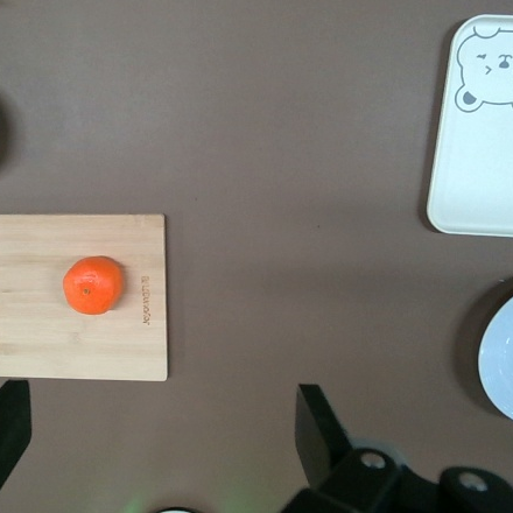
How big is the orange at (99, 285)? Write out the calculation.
True size ≈ 7.4 cm
Opposite edges: (63, 285), (123, 285)
Apparent size = 123 - 63 = 60 px
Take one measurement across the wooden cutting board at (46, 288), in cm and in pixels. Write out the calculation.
True size ≈ 23.6 cm
Opposite edges: (46, 216), (46, 377)
Apparent size = 377 - 216 = 161 px
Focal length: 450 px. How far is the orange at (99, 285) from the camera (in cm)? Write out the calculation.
Distance from the camera = focal length × true size / apparent size = 450 × 7.4 / 60 = 55.5 cm
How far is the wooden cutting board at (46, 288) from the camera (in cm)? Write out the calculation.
Distance from the camera = focal length × true size / apparent size = 450 × 23.6 / 161 = 66.0 cm
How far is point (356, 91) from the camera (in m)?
0.568
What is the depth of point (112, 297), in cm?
57.6
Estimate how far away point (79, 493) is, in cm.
70.2
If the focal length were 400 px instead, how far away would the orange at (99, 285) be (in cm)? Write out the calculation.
Distance from the camera = focal length × true size / apparent size = 400 × 7.4 / 60 = 49.3 cm
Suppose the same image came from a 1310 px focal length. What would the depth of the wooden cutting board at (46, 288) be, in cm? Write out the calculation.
Distance from the camera = focal length × true size / apparent size = 1310 × 23.6 / 161 = 192.0 cm
